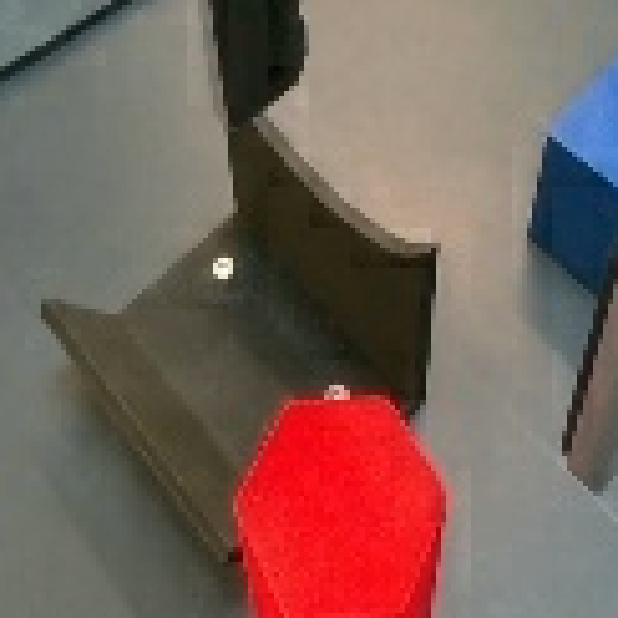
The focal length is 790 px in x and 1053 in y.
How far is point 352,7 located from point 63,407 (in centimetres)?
24.7

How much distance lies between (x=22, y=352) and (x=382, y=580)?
10.39 inches

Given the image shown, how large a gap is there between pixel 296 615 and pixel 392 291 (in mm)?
178

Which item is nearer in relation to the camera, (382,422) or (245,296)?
(382,422)

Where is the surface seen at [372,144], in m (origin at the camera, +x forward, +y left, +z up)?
(0.420, -0.034, 0.064)

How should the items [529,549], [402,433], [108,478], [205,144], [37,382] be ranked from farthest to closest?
[205,144], [37,382], [108,478], [529,549], [402,433]

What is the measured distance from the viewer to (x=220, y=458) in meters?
0.319

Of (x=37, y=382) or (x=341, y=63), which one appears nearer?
(x=37, y=382)

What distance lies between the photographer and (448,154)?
0.414m

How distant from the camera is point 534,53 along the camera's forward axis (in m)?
0.451

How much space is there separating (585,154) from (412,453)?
0.721ft

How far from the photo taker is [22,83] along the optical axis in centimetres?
45.6

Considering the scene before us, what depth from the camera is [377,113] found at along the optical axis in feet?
1.412

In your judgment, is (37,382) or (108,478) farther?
(37,382)

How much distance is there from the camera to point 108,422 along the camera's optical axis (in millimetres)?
343

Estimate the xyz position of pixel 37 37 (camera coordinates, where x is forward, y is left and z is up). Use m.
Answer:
(0.463, 0.150, 0.113)

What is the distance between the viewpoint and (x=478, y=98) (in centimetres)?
43.3

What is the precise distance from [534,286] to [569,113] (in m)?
0.061

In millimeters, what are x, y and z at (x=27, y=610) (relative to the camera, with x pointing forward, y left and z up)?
(304, 107, -86)

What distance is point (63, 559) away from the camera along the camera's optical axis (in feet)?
1.028

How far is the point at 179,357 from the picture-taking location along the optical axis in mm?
350

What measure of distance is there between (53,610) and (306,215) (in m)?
0.154

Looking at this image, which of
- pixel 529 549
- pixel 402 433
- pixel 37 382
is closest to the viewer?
pixel 402 433
